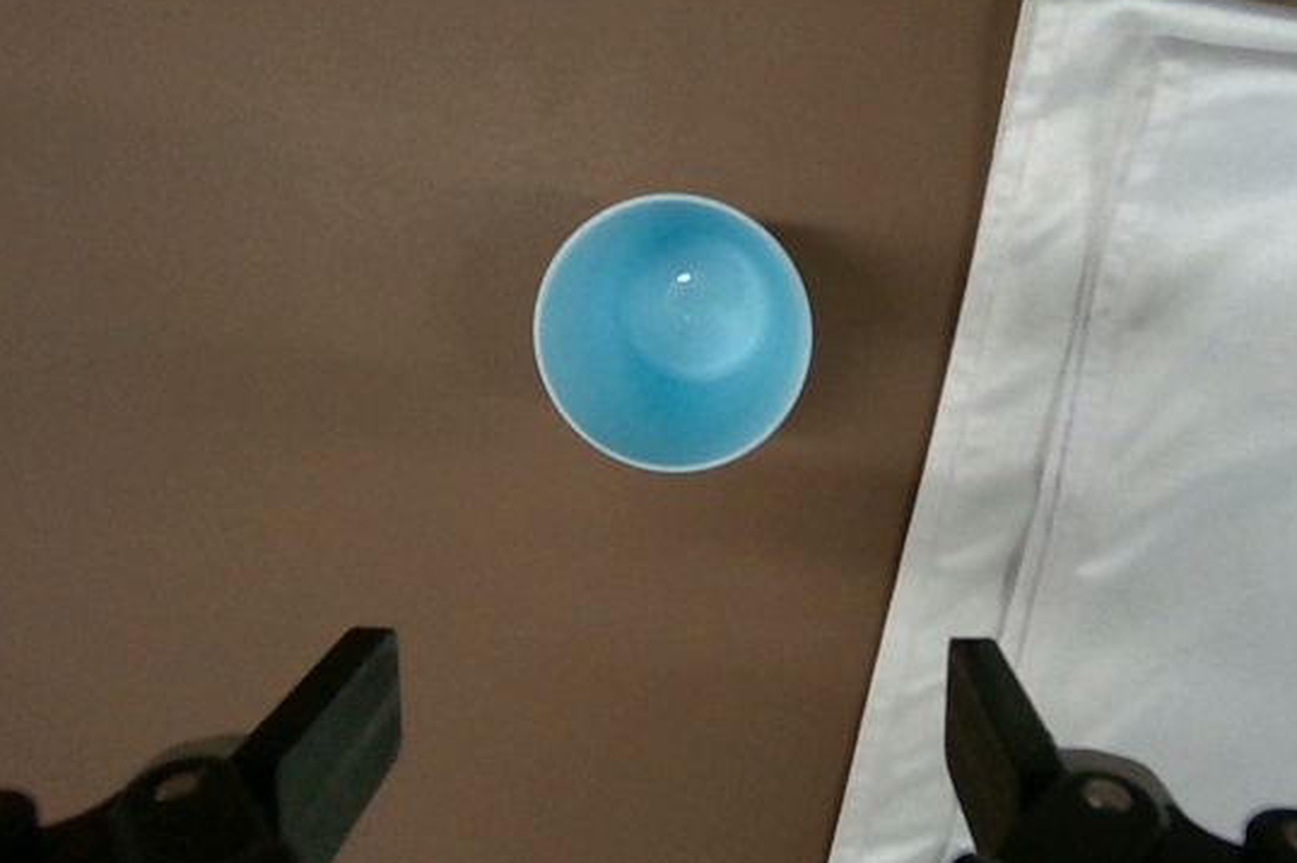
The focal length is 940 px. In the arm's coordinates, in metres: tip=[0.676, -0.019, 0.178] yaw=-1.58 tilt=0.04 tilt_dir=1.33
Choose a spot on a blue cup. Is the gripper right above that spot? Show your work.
Blue cup: at (673, 314)
Spot straight below the gripper: (725, 456)
Error right in the image ≈ -0.016 m
Error up in the image ≈ 0.053 m
Image right, in the arm's axes = (cos(yaw), sin(yaw)) = (cos(-1.58), sin(-1.58)) = (-0.009, -1.000)
Image up, in the arm's axes = (-sin(yaw), cos(yaw)) = (1.000, -0.009)
Move = error right × image right + error up × image up = -0.016 × (-0.009, -1.000) + 0.053 × (1.000, -0.009) = (0.053, 0.016) m
New position = tip + move = (0.676, -0.019) + (0.053, 0.016) = (0.729, -0.003) m
Length of the move = √(0.053² + 0.016²) = 0.055 m
Lined up (within 0.02 m)? 0.055 ≥ 0.02, so no
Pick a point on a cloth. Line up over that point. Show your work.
Cloth: at (1211, 471)
Spot straight below the gripper: (725, 456)
Error right in the image ≈ 0.176 m
Error up in the image ≈ -0.008 m
Image right, in the arm's axes = (cos(yaw), sin(yaw)) = (cos(-1.58), sin(-1.58)) = (-0.009, -1.000)
Image up, in the arm's axes = (-sin(yaw), cos(yaw)) = (1.000, -0.009)
Move = error right × image right + error up × image up = 0.176 × (-0.009, -1.000) + (-0.008) × (1.000, -0.009) = (-0.010, -0.176) m
New position = tip + move = (0.676, -0.019) + (-0.010, -0.176) = (0.666, -0.195) m
Length of the move = √((-0.010)² + (-0.176)²) = 0.176 m
Lined up to begin with (within 0.02 m)? 0.176 ≥ 0.02, so no
